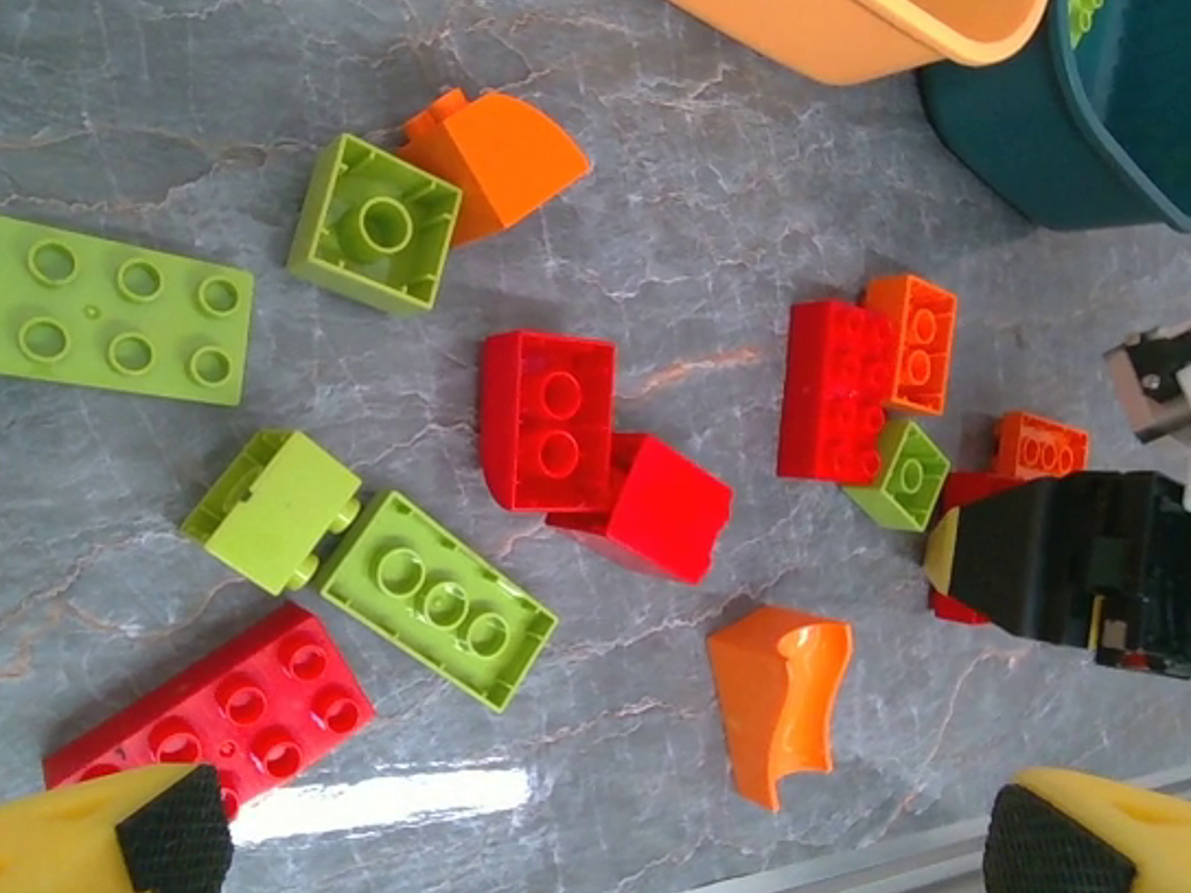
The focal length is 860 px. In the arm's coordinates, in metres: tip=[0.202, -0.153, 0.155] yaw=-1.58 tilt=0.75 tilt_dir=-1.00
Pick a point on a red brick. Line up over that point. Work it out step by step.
Red brick: at (546, 414)
Where the gripper would land: (247, 601)
Error right in the picture ≈ 0.074 m
Error up in the picture ≈ 0.046 m
Picture right, in the arm's axes = (cos(yaw), sin(yaw)) = (cos(-1.58), sin(-1.58)) = (-0.009, -1.000)
Picture up, in the arm's axes = (-sin(yaw), cos(yaw)) = (1.000, -0.009)
Move = error right × picture right + error up × picture up = 0.074 × (-0.009, -1.000) + 0.046 × (1.000, -0.009) = (0.045, -0.074) m
Goal = tip + move = (0.202, -0.153) + (0.045, -0.074) = (0.247, -0.227) m
Distance to move = √(0.045² + (-0.074)²) = 0.087 m
Lined up before moving (within 0.02 m)? 0.087 ≥ 0.02, so no
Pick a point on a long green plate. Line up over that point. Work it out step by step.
Long green plate: at (77, 300)
Where the gripper would land: (247, 601)
Error right in the picture ≈ -0.035 m
Error up in the picture ≈ 0.071 m
Picture right, in the arm's axes = (cos(yaw), sin(yaw)) = (cos(-1.58), sin(-1.58)) = (-0.009, -1.000)
Picture up, in the arm's axes = (-sin(yaw), cos(yaw)) = (1.000, -0.009)
Move = error right × picture right + error up × picture up = -0.035 × (-0.009, -1.000) + 0.071 × (1.000, -0.009) = (0.071, 0.034) m
Goal = tip + move = (0.202, -0.153) + (0.071, 0.034) = (0.273, -0.119) m
Distance to move = √(0.071² + 0.034²) = 0.079 m
Lined up before moving (within 0.02 m)? 0.079 ≥ 0.02, so no
